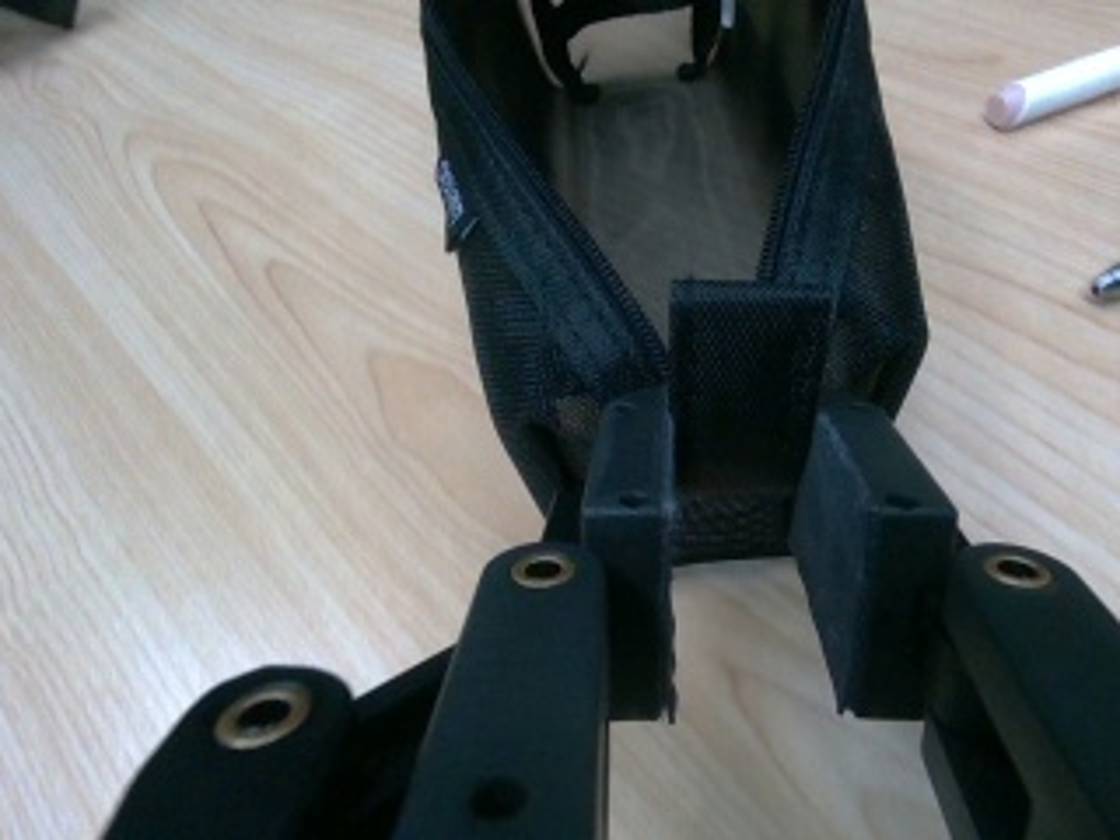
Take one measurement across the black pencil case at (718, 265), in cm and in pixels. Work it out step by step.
Physical span ≈ 6.7 cm
Edge pixels: (467, 291), (913, 246)
Span in the image = √((913 - 467)² + (291 - 246)²) = 448 px
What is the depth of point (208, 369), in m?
0.21
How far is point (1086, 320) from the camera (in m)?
0.19
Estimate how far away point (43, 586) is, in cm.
17.1
